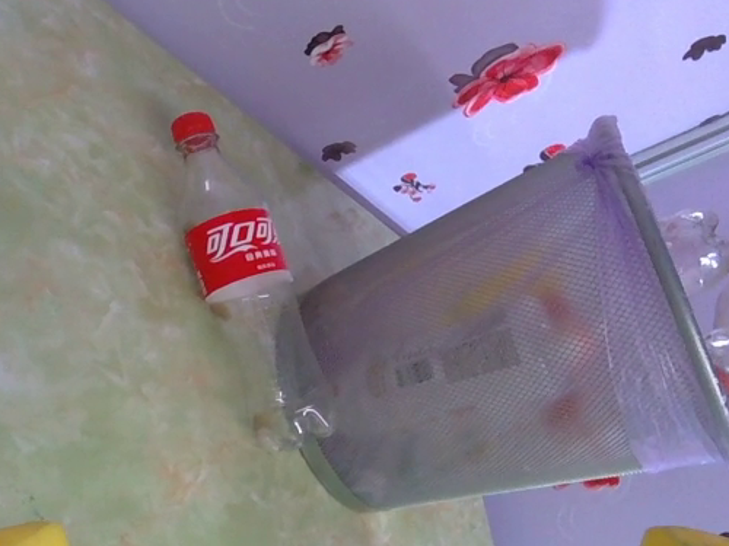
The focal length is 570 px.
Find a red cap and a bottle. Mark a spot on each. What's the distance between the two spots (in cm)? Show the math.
Red cap: at (191, 124), depth ~ 39.9 cm
Bottle: at (231, 236), depth ~ 37.8 cm
Gap in the image plane ~ 8.9 cm
Depth gap = 39.9 - 37.8 = 2.1 cm
Total distance = sqrt(gap in the image plane**2 + depth gap**2) = sqrt(8.9**2 + 2.1**2) = 9.1 cm
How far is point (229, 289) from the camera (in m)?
0.384
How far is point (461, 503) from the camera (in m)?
0.691
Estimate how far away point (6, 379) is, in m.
0.268
